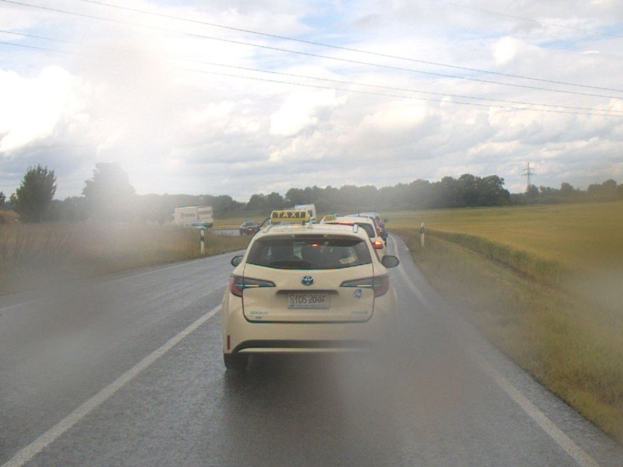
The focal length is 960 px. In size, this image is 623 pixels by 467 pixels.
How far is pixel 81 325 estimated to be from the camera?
14.0 meters

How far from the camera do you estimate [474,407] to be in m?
7.87

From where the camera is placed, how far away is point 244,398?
8432mm

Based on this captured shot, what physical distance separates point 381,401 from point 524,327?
524cm

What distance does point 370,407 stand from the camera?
26.4 ft

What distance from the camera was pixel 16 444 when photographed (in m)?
6.68

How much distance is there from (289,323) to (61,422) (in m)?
2.24

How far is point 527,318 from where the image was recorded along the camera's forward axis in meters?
14.0

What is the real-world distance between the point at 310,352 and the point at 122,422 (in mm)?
2111

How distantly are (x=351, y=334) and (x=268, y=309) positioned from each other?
780 millimetres

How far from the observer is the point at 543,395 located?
8464 mm

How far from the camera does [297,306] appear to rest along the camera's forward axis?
8.74 meters

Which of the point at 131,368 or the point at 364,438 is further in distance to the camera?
the point at 131,368

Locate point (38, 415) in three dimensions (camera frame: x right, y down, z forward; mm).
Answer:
(-2124, 1353, 7533)

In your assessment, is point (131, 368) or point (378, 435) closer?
point (378, 435)

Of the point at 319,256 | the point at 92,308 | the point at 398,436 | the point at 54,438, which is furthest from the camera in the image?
the point at 92,308

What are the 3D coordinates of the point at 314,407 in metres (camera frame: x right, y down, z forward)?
(0.03, 1.40, 8.09)

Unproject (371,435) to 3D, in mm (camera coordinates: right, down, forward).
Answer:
(545, 1750, 8747)

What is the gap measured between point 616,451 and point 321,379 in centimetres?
323

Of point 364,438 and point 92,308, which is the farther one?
point 92,308

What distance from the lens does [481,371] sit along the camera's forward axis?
9810 millimetres

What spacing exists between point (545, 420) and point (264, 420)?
2.15m

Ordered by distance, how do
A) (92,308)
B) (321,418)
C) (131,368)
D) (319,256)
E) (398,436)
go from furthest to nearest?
(92,308), (131,368), (319,256), (398,436), (321,418)
